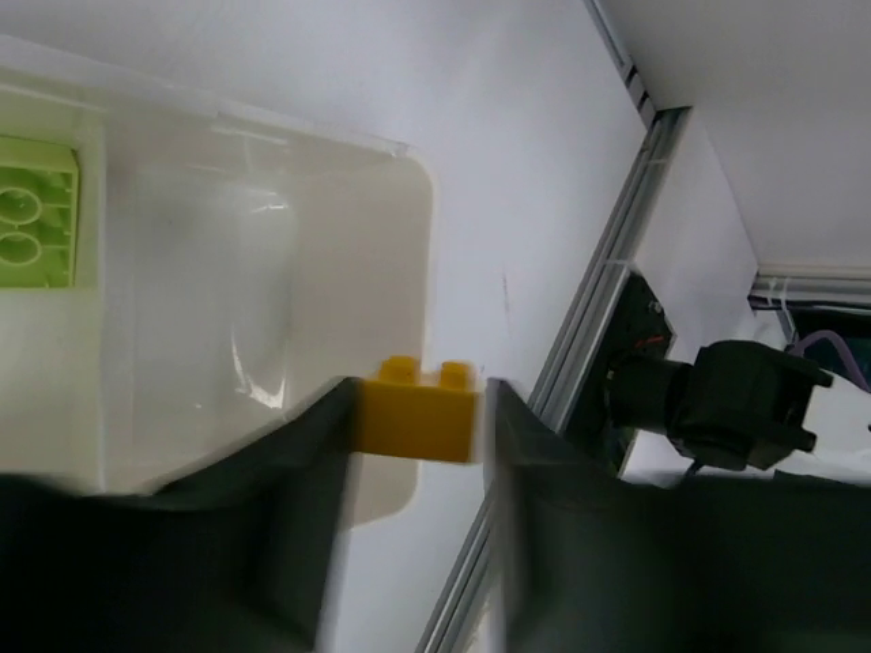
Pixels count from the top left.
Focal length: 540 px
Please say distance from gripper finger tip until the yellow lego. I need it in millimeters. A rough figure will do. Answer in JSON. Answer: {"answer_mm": 19}
